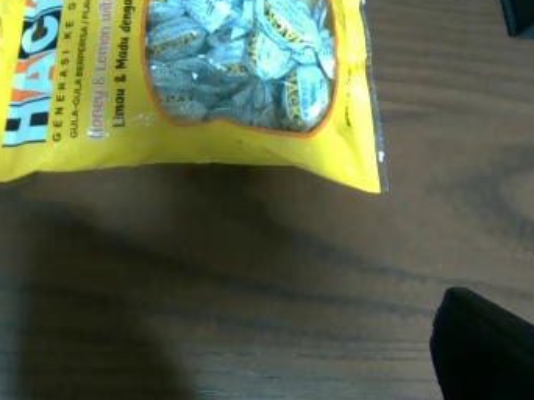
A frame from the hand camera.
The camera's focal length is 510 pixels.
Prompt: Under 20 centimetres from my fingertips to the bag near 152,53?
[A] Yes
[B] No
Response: A

